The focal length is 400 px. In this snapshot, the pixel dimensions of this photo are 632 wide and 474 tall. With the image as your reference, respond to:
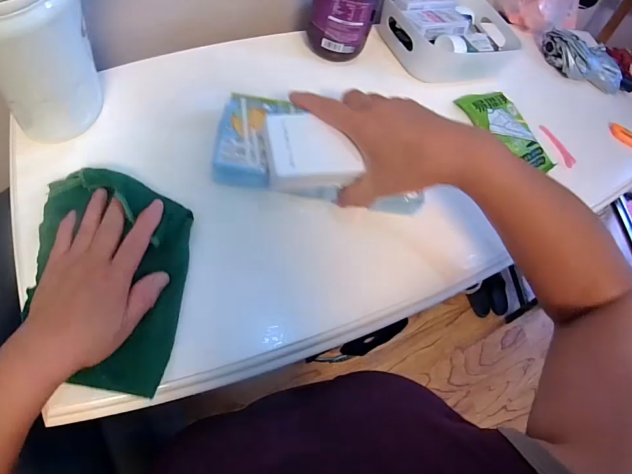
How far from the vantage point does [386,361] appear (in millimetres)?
1499

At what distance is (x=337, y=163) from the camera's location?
0.326 meters

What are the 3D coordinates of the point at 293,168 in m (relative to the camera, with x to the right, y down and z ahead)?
(-0.018, -0.055, 0.315)

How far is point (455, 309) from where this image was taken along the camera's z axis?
1.720 m

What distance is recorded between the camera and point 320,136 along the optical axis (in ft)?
1.084

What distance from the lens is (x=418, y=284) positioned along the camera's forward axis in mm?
380

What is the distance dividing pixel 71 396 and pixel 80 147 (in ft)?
0.797

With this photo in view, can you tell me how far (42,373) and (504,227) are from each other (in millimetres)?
368

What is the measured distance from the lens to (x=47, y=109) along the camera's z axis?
30.2cm

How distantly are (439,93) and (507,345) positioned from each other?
153.5 cm

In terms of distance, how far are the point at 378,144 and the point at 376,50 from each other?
10.03 inches

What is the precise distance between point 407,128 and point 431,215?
0.469 feet

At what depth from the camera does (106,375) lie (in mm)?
264

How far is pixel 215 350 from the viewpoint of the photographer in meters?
0.309

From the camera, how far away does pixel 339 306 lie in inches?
13.75

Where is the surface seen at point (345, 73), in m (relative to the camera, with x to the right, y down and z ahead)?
(0.042, -0.196, 0.459)

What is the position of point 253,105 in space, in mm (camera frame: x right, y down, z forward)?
(-57, -127, 368)
